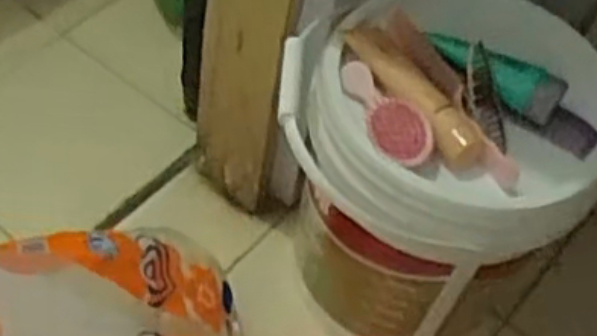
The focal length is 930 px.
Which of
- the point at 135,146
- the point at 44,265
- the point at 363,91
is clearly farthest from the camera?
the point at 135,146

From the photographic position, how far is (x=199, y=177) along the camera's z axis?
1278 millimetres

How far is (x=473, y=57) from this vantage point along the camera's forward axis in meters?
0.92

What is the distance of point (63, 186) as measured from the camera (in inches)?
54.10

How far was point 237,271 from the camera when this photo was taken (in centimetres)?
127.4

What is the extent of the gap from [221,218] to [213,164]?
7.9 cm

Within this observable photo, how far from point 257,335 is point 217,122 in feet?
0.95

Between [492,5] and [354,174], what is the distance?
11.29 inches

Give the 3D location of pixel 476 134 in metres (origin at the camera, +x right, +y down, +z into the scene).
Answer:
(0.166, -0.032, 0.891)

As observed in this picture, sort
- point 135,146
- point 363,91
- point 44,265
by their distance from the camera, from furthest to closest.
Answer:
point 135,146, point 363,91, point 44,265

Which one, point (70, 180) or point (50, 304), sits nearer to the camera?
point (50, 304)

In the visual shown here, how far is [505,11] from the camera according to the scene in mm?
1029

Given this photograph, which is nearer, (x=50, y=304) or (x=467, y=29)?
(x=50, y=304)

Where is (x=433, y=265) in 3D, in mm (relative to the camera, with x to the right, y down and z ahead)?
(136, 98, 963)

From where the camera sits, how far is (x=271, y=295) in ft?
4.17

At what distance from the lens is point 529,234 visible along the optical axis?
899mm

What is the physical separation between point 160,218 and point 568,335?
0.64m

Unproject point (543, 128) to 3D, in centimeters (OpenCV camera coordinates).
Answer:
(23.6, -3.9, 92.8)

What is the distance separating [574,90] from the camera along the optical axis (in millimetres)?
1028

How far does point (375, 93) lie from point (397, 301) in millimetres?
258

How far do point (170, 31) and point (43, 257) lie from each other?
2.587 ft

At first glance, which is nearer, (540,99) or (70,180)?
(540,99)

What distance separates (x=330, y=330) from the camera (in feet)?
4.15
